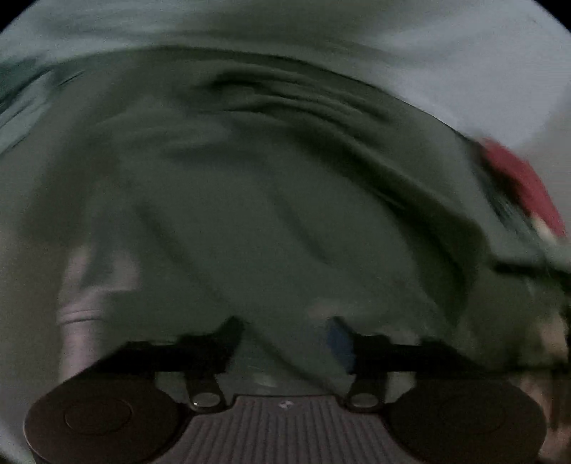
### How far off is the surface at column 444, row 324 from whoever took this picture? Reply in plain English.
Looks like 28.7 cm.

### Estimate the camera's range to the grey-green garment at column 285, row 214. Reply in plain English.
Roughly 28.6 cm from the viewpoint.

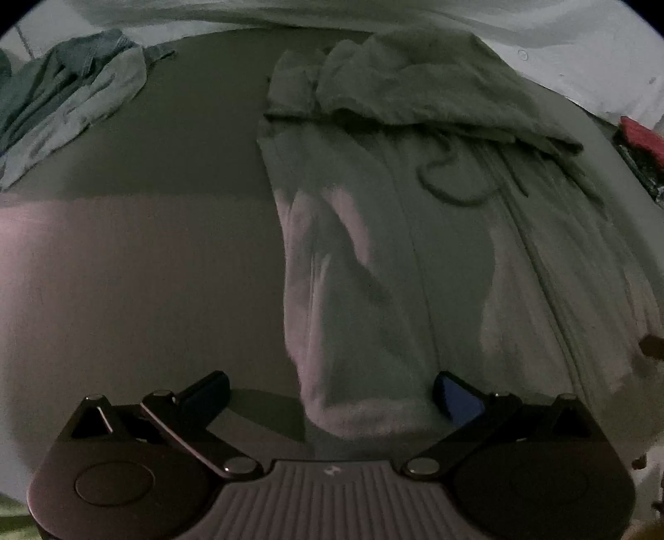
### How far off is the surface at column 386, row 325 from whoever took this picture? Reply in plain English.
Looks like 15.7 cm.

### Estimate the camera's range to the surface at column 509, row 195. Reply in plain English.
Roughly 21.8 cm from the viewpoint.

